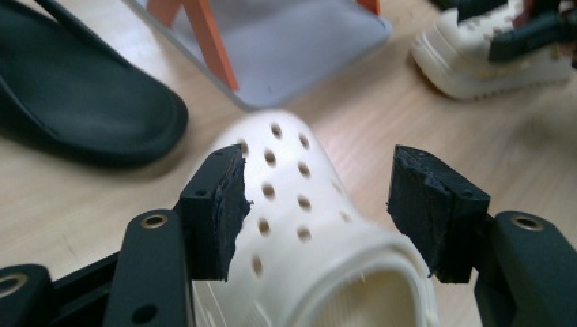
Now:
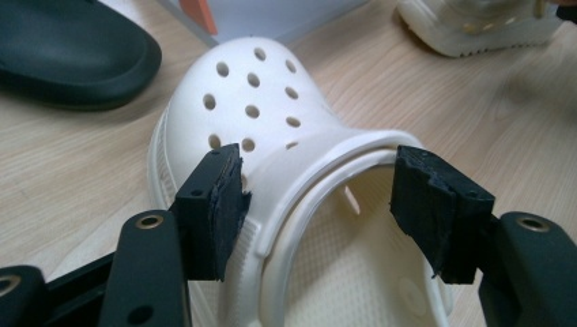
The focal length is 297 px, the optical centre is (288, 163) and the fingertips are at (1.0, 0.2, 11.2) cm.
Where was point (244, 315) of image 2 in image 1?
out of view
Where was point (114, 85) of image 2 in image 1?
[147, 149]
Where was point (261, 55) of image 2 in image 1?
[277, 130]
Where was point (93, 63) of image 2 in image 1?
[129, 128]
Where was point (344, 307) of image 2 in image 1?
out of view
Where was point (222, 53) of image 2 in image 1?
[241, 128]
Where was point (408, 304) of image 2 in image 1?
out of view
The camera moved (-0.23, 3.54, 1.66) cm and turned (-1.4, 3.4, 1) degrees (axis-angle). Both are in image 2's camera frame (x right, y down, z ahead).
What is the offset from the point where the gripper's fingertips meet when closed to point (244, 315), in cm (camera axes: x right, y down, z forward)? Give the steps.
In image 1: out of view, so can't triangulate
Depth by eye ~ 8.5 cm
Right of the camera = (x - centre x) * depth / focal length = (244 - 288) * 8.5 / 297 = -1.3 cm
Down from the camera = (y - centre y) * depth / focal length = (315 - 163) * 8.5 / 297 = 4.4 cm
From the fingertips = (right, down, depth) - fingertips = (-1.3, 4.4, 8.5) - (1.0, 0.2, 11.2) = (-2.3, 4.2, -2.7) cm
Between the fingers? no
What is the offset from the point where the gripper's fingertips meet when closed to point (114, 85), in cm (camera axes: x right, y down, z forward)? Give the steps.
In image 1: (147, 149)
Lens distortion: small
Corrected for the turn = (147, 149) rotated by (1.4, -3.4, -1) degrees = (124, 144)
Shift in y = 144 - 85 = 59 px
Pixels from centre = 144 - 163 = -19 px
Depth = (focal length * move down - pixels from centre * move ahead) / shift = (297 * 3.54 - (-19) * 1.66) / 59 = (1051.38 - (-31.54)) / 59 = 1082.92 / 59 = 18.4 cm
Right of the camera = (x - centre x) * depth / focal length = (114 - 288) * 18.4 / 297 = -10.8 cm
Down from the camera = (y - centre y) * depth / focal length = (85 - 163) * 18.4 / 297 = -4.8 cm
From the fingertips = (right, down, depth) - fingertips = (-10.8, -4.8, 18.4) - (1.0, 0.2, 11.2) = (-11.8, -5.0, 7.2) cm
Between the fingers? no
